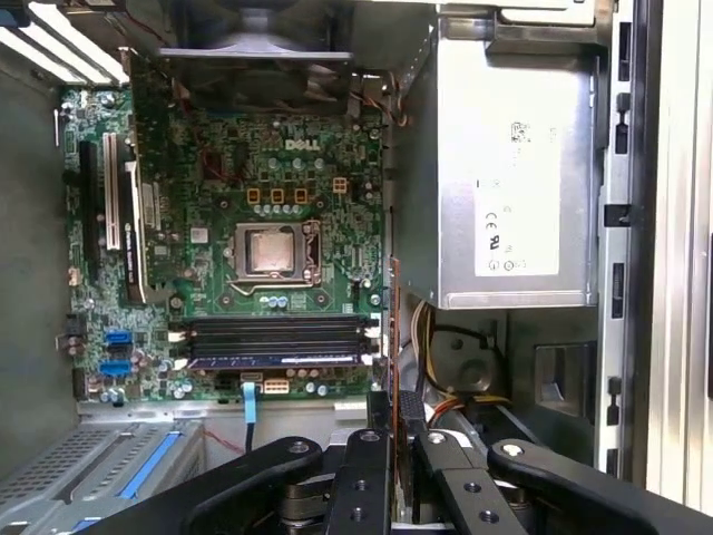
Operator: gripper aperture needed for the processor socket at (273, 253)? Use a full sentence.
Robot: The processor socket at (273, 253) has a width of 4.7cm.
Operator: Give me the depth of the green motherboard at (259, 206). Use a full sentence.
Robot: The depth of the green motherboard at (259, 206) is 33.9cm.
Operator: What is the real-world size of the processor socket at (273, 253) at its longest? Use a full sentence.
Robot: The real-world length of the processor socket at (273, 253) comes to approximately 6.7cm.
